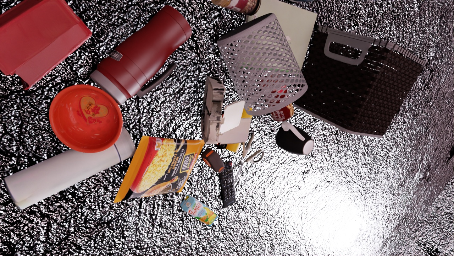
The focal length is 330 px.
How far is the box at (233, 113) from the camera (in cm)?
73.5
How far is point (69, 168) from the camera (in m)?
0.599
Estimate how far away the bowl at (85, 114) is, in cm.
60.9
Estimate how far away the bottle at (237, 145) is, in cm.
88.1
